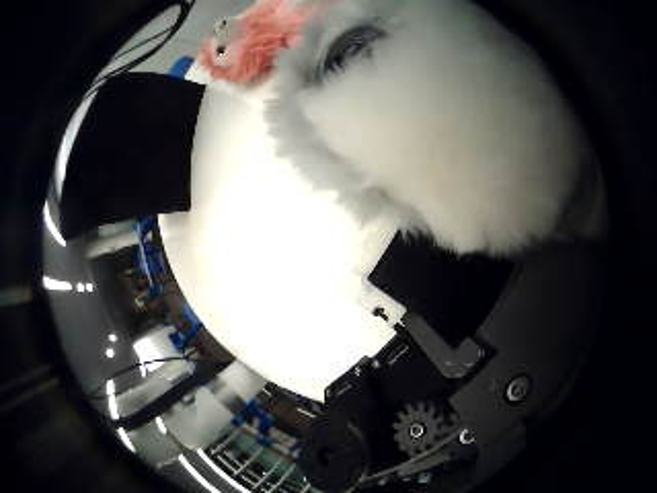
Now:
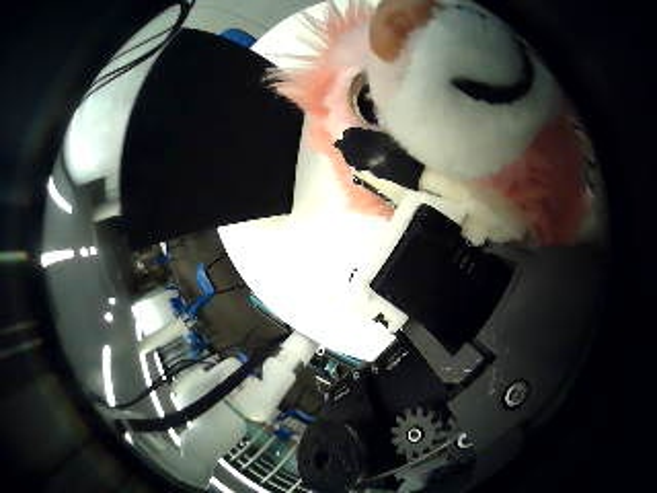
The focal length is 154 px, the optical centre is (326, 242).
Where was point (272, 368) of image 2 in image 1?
[204, 398]
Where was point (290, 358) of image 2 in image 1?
[224, 390]
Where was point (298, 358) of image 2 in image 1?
[234, 391]
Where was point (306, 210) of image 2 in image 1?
[197, 200]
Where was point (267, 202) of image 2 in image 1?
[154, 196]
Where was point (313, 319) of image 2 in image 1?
[239, 343]
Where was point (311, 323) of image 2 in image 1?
[240, 349]
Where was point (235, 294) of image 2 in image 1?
hidden
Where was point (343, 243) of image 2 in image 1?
[224, 228]
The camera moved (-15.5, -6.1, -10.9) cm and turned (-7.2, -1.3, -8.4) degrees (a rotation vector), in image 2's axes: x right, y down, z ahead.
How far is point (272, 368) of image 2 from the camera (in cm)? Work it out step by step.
Same point in image 1: (204, 398)
Lens distortion: too large to triangulate
Estimated depth ≈ 31.0 cm
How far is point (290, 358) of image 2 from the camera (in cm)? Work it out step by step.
Same point in image 1: (224, 390)
Lens distortion: too large to triangulate
Estimated depth ≈ 34.4 cm
